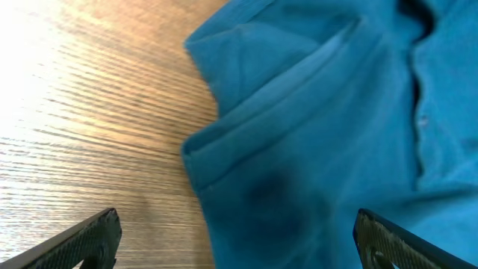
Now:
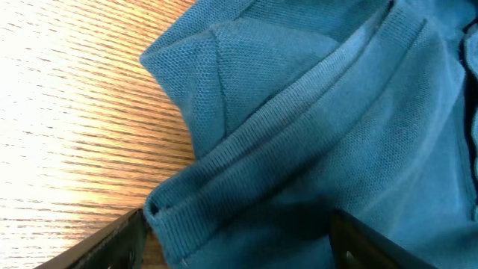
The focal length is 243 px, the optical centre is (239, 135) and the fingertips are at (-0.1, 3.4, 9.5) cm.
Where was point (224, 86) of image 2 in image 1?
[243, 67]
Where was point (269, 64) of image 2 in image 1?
[272, 55]
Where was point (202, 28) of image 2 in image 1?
[225, 26]
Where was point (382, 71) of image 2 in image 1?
[350, 65]
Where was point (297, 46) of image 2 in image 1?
[291, 44]
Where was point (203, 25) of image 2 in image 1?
[226, 24]
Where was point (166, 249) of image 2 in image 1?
[195, 179]
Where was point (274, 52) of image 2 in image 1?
[276, 47]
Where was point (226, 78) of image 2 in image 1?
[245, 62]
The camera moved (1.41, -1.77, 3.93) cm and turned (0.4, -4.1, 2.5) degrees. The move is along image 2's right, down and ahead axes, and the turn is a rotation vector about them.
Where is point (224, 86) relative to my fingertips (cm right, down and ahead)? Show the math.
In image 1: (243, 67)
Lens distortion: small
Without the rotation = (243, 67) rotated by (-0.4, 4.1, -2.5) degrees = (257, 68)
Shift in x = 257 - 224 = 33 px
Pixels from centre = 257 - 239 = 18 px
Depth = (focal length * move right - pixels from centre * move ahead) / shift = (243 * 1.41 - 18 * 3.93) / 33 = (342.63 - 70.74) / 33 = 271.89 / 33 = 8.2 cm
Right of the camera = (x - centre x) * depth / focal length = (224 - 239) * 8.2 / 243 = -0.5 cm
Down from the camera = (y - centre y) * depth / focal length = (86 - 135) * 8.2 / 243 = -1.7 cm
From the fingertips = (right, down, depth) - fingertips = (-0.5, -1.7, 8.2) - (-0.1, 3.4, 9.5) = (-0.4, -5.1, -1.3) cm
If I closed now, would that point be between the fingertips? no
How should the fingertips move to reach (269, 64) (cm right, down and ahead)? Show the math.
In image 1: (272, 55)
Lens distortion: small
Without the rotation = (272, 55) rotated by (-0.4, 4.1, -2.5) degrees = (286, 54)
Shift in x = 286 - 269 = 17 px
Pixels from centre = 286 - 239 = 47 px
Depth = (focal length * move right - pixels from centre * move ahead) / shift = (243 * 1.41 - 47 * 3.93) / 17 = (342.63 - 184.71) / 17 = 157.92 / 17 = 9.3 cm
Right of the camera = (x - centre x) * depth / focal length = (269 - 239) * 9.3 / 243 = 1.1 cm
Down from the camera = (y - centre y) * depth / focal length = (64 - 135) * 9.3 / 243 = -2.7 cm
From the fingertips = (right, down, depth) - fingertips = (1.1, -2.7, 9.3) - (-0.1, 3.4, 9.5) = (1.2, -6.1, -0.2) cm
If I closed now, would that point be between the fingertips? no
